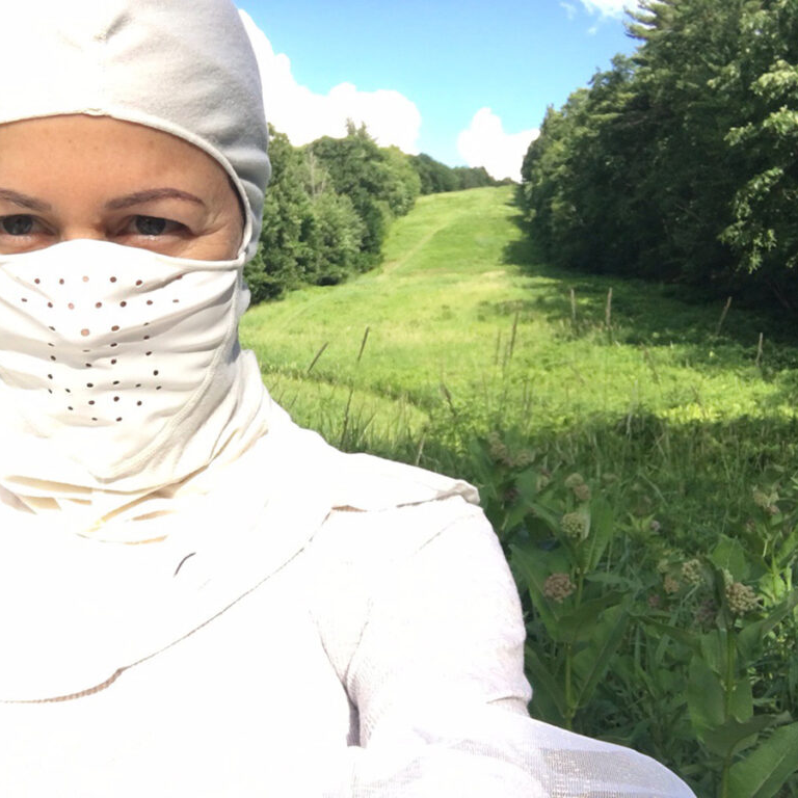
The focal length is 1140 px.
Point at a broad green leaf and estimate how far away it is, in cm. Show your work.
Position in the image: (604, 654)
Edge pixels: (580, 705), (624, 606)
Apparent size = √((624 − 580)² + (705 − 606)²) = 108 px
True size ≈ 12.0 cm
Depth = focal length × true size / apparent size = 1140 × 12.0 / 108 = 126.7 cm
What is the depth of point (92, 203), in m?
1.020
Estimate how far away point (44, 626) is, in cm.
97.6
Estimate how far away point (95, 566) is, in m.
1.013
